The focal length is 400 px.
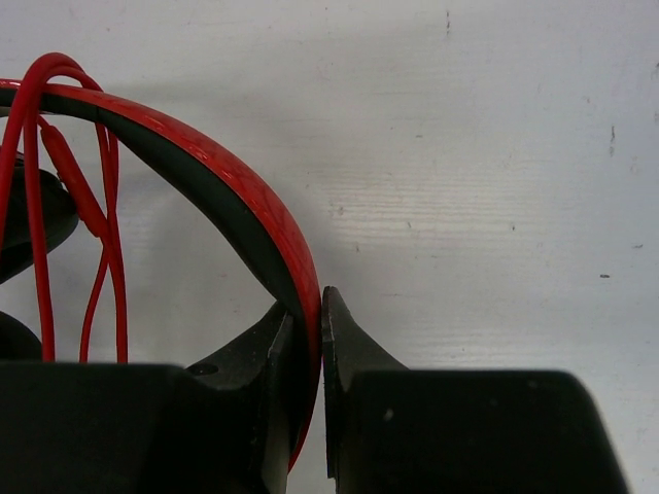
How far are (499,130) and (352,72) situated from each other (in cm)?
8.5

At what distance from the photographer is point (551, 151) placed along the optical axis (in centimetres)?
20.8

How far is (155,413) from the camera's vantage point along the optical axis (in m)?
0.03

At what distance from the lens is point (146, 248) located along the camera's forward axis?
0.773 ft

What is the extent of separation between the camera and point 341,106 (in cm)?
22.1

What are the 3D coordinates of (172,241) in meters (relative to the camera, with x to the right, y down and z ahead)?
(-0.091, -0.007, 0.234)

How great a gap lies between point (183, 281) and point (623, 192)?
24.1 centimetres

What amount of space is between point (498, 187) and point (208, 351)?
18.4 cm

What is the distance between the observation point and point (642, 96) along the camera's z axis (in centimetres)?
20.2

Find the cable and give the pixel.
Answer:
[41,258]

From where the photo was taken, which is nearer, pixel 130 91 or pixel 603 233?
pixel 603 233

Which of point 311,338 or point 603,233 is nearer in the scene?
point 311,338

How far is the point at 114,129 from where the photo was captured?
109 mm

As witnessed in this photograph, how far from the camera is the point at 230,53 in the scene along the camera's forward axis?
8.97 inches

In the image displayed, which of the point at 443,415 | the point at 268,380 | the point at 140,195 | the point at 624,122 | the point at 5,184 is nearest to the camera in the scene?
the point at 443,415

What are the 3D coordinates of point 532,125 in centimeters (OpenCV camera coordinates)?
(10.6, -6.7, 20.9)

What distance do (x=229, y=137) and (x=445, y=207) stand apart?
127 mm

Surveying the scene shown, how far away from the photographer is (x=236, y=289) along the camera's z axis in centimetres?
22.9
